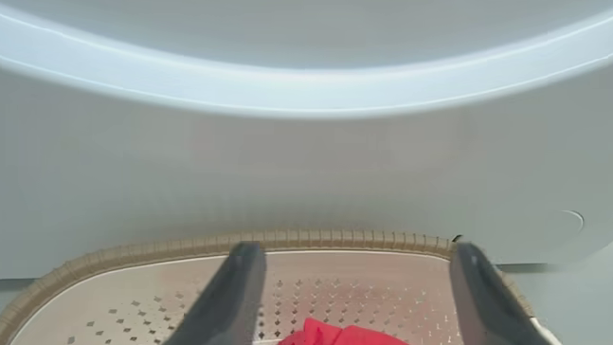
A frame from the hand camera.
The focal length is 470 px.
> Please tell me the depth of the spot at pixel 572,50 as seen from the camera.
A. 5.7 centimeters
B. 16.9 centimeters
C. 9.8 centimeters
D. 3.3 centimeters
B. 16.9 centimeters
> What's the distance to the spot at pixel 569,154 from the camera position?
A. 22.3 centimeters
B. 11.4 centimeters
A. 22.3 centimeters
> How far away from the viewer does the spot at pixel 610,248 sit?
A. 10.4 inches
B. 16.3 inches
B. 16.3 inches
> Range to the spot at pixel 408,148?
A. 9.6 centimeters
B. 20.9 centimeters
B. 20.9 centimeters
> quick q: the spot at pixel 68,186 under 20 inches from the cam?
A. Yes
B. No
A. Yes
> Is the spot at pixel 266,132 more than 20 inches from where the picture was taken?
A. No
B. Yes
A. No
